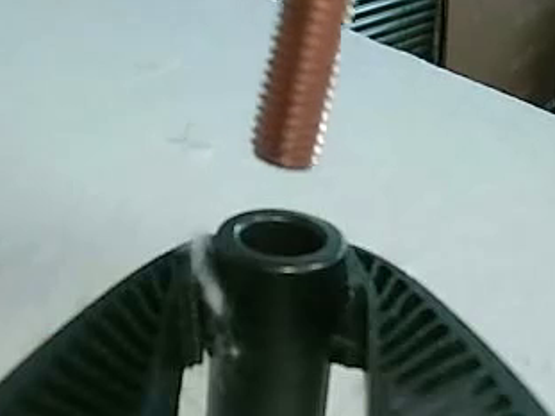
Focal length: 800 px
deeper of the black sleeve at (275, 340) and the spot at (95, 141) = the spot at (95, 141)
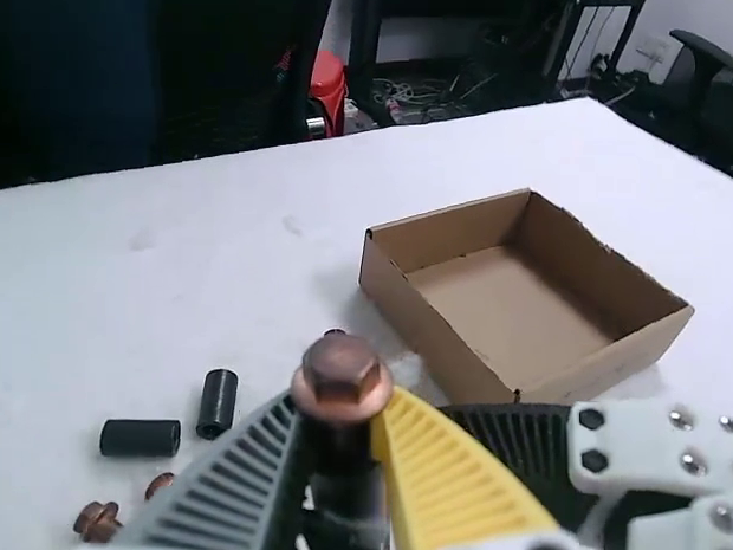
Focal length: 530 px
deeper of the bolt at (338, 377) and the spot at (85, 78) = the spot at (85, 78)
